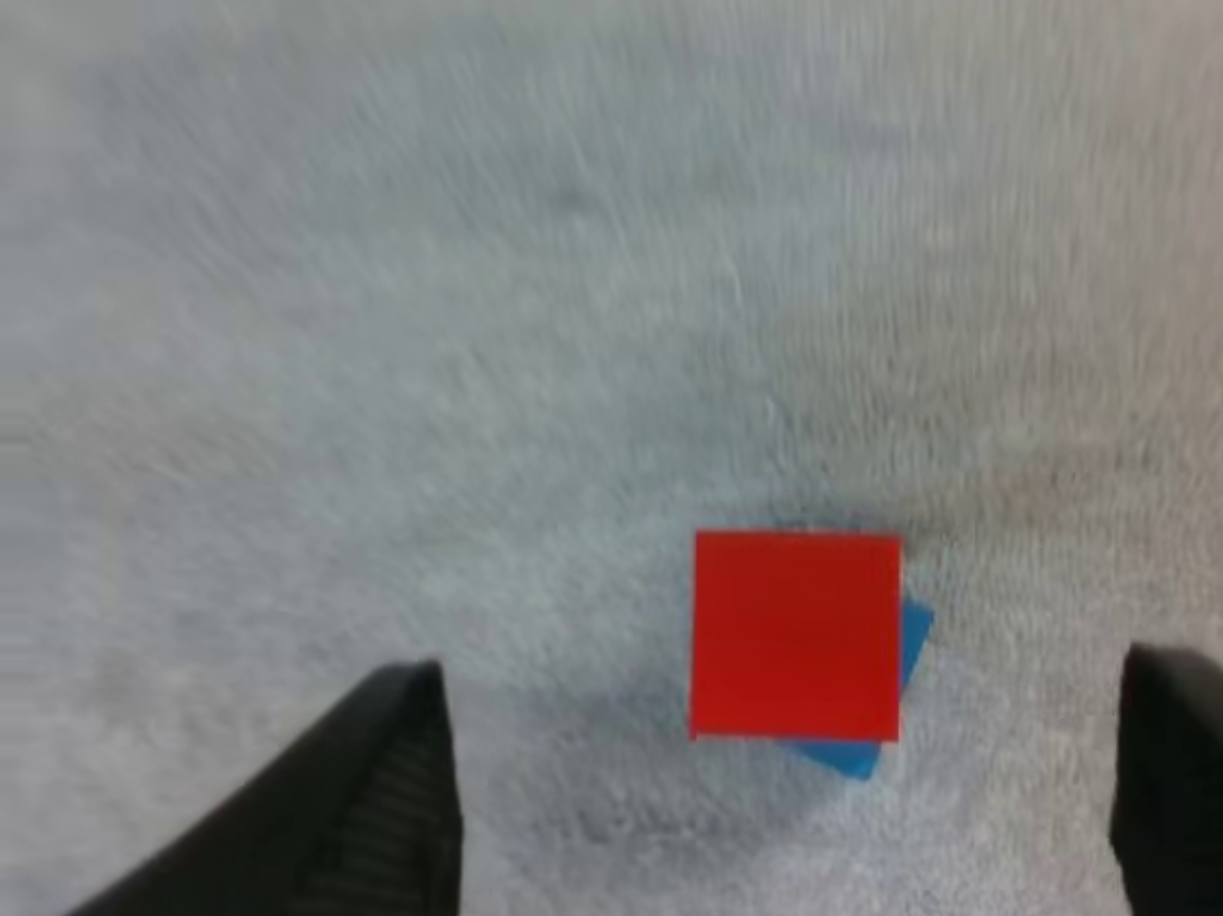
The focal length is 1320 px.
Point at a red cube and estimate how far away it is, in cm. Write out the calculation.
Pixel: (797, 634)
Opposite edges: (692, 633), (898, 638)
Span in pixels = √((898 - 692)² + (638 - 633)²) = 206 px
Real span ≈ 3.9 cm
Depth = focal length · real span / span in pixels = 1320 · 3.9 / 206 = 25.0 cm
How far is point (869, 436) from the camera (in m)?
0.327
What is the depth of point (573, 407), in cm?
33.3
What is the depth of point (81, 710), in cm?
33.4
